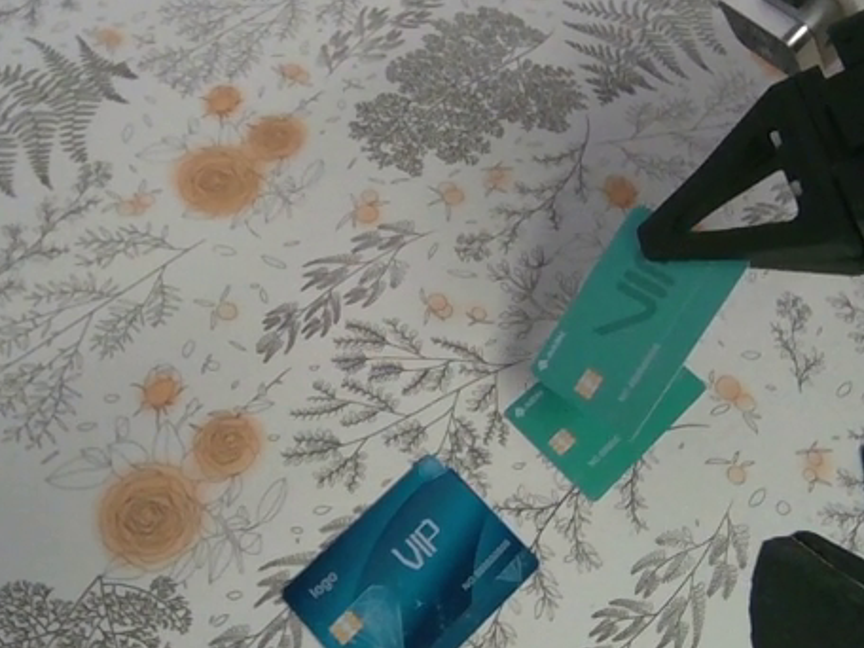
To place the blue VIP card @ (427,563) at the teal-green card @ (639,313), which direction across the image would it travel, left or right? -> Right.
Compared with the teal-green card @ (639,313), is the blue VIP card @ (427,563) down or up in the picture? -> Down.
